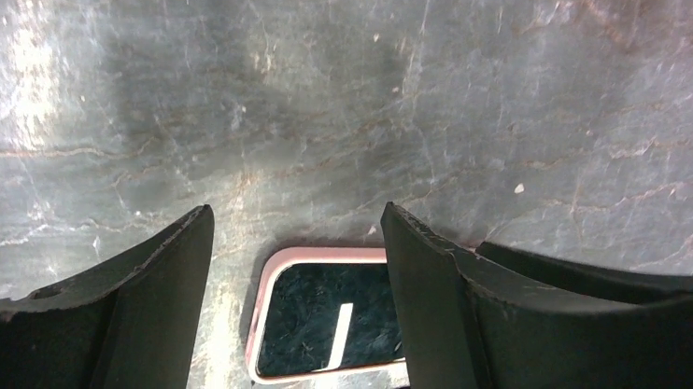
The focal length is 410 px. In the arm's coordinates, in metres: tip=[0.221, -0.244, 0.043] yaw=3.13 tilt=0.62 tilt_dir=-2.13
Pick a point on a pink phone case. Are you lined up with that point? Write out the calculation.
Pink phone case: pixel (292, 256)
Where the gripper would land if lowered straight down: (271, 181)
Gap right in the picture ≈ 0.006 m
Gap up in the picture ≈ -0.036 m
Picture right, in the arm's axes = (cos(yaw), sin(yaw)) = (cos(3.13), sin(3.13)) = (-1.000, 0.012)
Picture up, in the arm's axes = (-sin(yaw), cos(yaw)) = (-0.012, -1.000)
Move = gap right * picture right + gap up * picture up = 0.006 * (-1.000, 0.012) + (-0.036) * (-0.012, -1.000) = (-0.006, 0.036) m
New position = tip + move = (0.221, -0.244) + (-0.006, 0.036) = (0.215, -0.208) m
Distance to move = sqrt((-0.006)^2 + 0.036^2) = 0.036 m
Lined up (within 0.02 m)? 0.036 >= 0.02, so no
